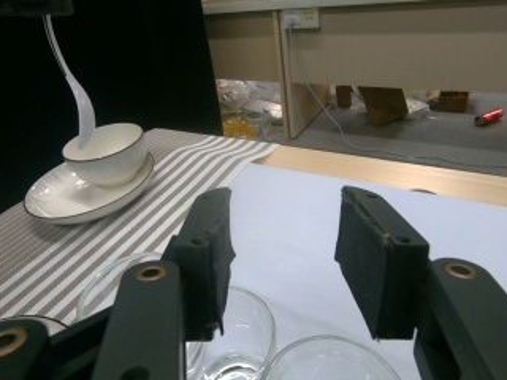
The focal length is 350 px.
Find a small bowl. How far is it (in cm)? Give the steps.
Location: (106, 162)
Opposite edges: (73, 172), (143, 142)
Apparent span = √((143 − 73)² + (172 − 142)²) = 76 px
Real span ≈ 10.1 cm
Distance = focal length × real span ÷ apparent span = 350 × 10.1 ÷ 76 = 46.5 cm
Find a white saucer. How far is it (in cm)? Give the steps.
Location: (65, 201)
Opposite edges: (26, 198), (148, 185)
Apparent span = √((148 − 26)² + (198 − 185)²) = 123 px
Real span ≈ 17.4 cm
Distance = focal length × real span ÷ apparent span = 350 × 17.4 ÷ 123 = 49.5 cm
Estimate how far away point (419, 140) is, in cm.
181.2
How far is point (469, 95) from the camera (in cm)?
209.6
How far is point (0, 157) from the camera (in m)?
0.914
